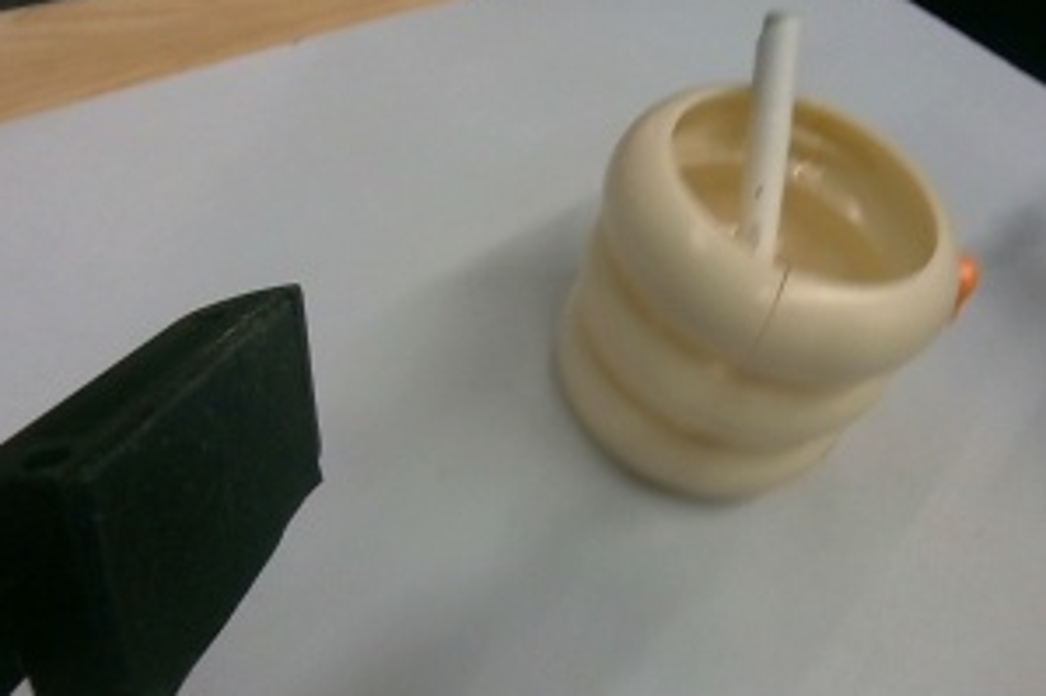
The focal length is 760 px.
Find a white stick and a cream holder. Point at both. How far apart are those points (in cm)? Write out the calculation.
White stick: at (771, 89), depth ~ 21.0 cm
Cream holder: at (732, 351), depth ~ 18.8 cm
Difference across the image ~ 7.2 cm
Depth difference = 21.0 - 18.8 = 2.2 cm
Total distance = sqrt(difference across the image**2 + depth difference**2) = sqrt(7.2**2 + 2.2**2) = 7.5 cm
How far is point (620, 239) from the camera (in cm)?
19.7
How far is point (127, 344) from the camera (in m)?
0.232
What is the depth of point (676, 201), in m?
0.188
